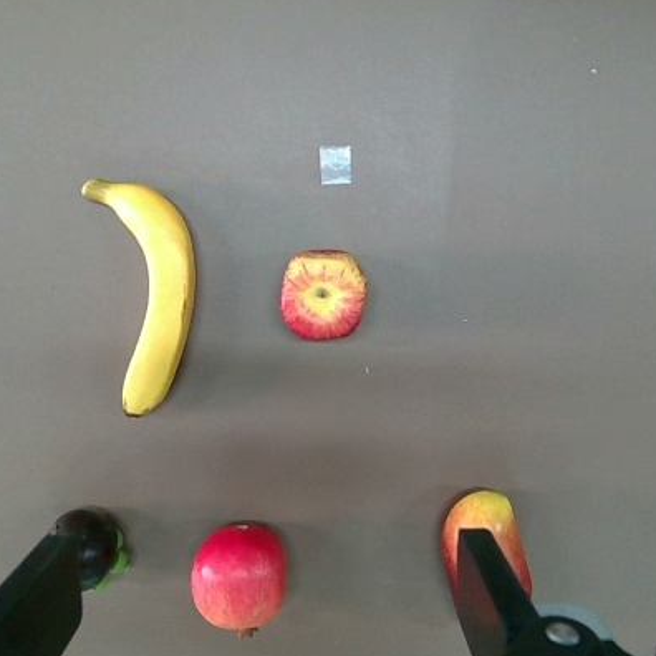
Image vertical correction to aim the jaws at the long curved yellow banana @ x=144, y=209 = up
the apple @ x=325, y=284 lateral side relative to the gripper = right
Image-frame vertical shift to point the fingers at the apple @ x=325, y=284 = up
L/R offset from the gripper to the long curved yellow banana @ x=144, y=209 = left 12 cm
